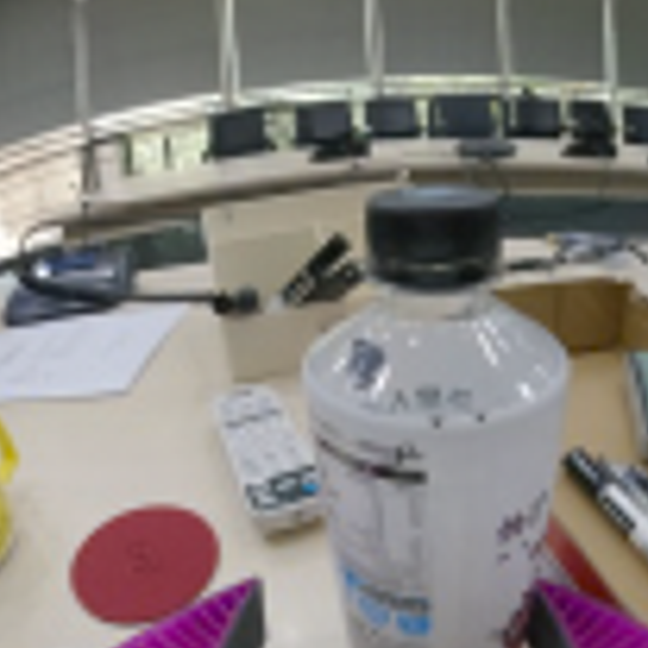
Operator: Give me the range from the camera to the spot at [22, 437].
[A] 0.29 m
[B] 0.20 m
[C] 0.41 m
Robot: C
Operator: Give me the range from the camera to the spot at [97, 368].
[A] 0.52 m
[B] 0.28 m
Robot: A
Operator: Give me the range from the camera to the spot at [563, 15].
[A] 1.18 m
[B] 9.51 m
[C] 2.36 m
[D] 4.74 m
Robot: D
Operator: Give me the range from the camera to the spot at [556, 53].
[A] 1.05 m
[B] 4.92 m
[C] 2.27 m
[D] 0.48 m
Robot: B
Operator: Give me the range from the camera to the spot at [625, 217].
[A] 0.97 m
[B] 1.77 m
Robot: B
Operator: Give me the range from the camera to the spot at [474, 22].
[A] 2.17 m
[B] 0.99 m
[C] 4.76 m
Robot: C
